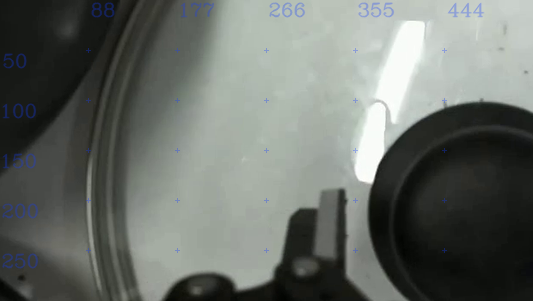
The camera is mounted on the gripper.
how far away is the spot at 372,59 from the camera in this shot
approximately 20.2 cm
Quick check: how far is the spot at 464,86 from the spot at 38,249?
approximately 16.0 cm
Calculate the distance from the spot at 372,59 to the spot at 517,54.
approximately 4.6 cm
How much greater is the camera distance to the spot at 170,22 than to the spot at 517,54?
approximately 3.4 cm
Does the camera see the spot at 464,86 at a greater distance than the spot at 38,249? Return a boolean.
false
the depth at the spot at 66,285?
approximately 23.8 cm
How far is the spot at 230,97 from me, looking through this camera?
approximately 21.7 cm
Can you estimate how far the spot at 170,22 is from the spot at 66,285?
approximately 10.1 cm
